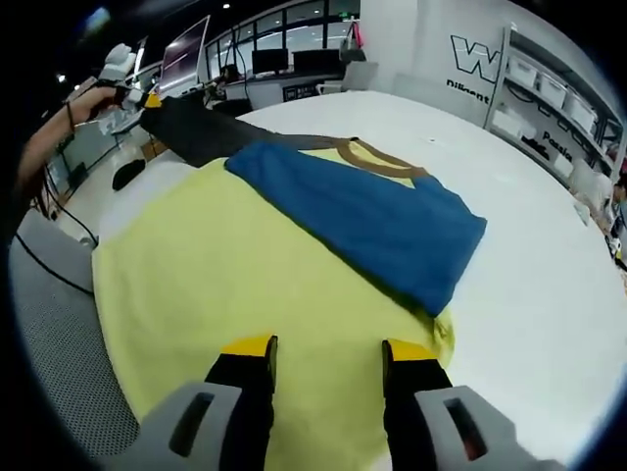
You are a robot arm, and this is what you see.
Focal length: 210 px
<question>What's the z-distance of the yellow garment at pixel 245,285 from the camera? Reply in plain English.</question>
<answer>It's 0.142 meters away.</answer>
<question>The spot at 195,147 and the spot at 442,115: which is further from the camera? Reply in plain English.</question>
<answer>I'd go with the spot at 442,115.</answer>
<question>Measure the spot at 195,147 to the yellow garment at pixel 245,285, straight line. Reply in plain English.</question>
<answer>0.301 meters</answer>
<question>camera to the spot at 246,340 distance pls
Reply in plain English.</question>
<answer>Looks like 0.097 meters.</answer>
